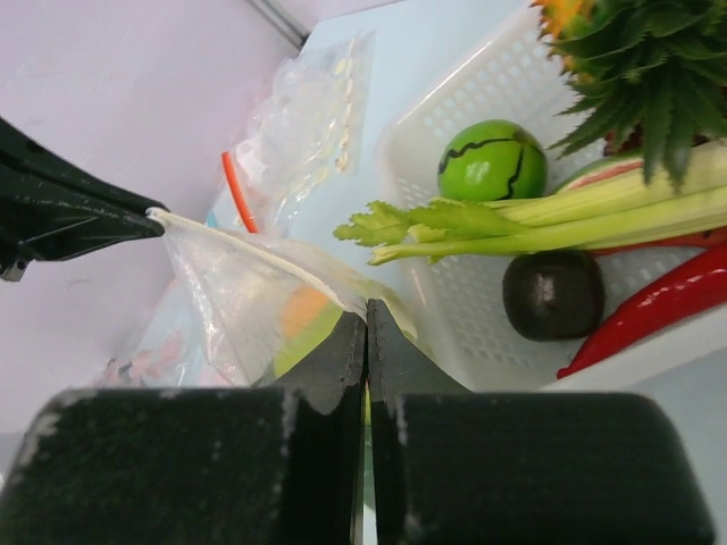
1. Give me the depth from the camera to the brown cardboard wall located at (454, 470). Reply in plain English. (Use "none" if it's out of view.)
none
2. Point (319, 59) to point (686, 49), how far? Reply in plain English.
Straight line: 73.7 centimeters.
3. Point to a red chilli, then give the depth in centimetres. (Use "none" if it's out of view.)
(659, 312), 26.6 centimeters
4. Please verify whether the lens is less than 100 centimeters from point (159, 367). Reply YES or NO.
YES.
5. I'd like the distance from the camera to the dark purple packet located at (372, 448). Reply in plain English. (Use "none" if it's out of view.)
none
